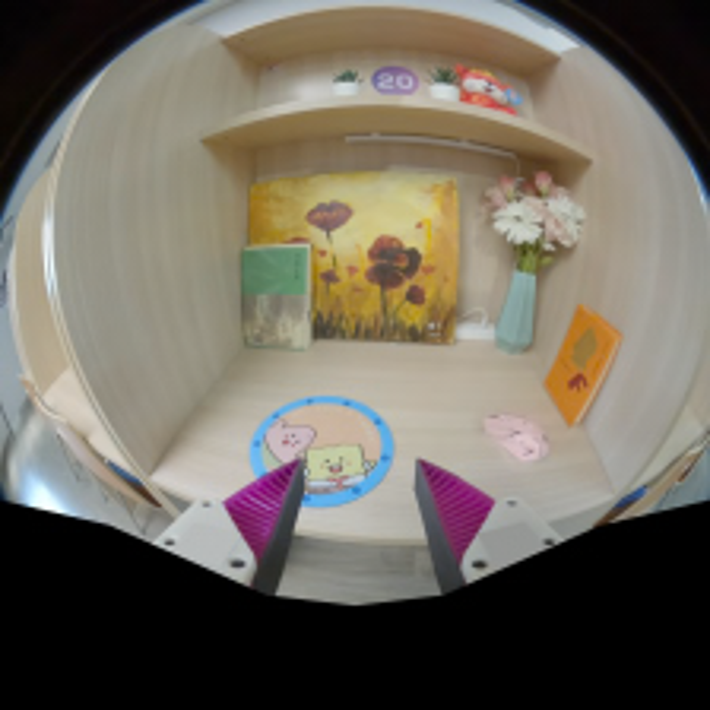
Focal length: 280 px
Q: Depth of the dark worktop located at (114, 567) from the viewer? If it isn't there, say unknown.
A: unknown
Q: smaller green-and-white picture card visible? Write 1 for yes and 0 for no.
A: 1
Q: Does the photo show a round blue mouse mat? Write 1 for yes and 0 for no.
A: 1
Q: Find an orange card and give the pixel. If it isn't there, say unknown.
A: (581, 362)
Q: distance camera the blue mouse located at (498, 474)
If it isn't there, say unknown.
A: unknown
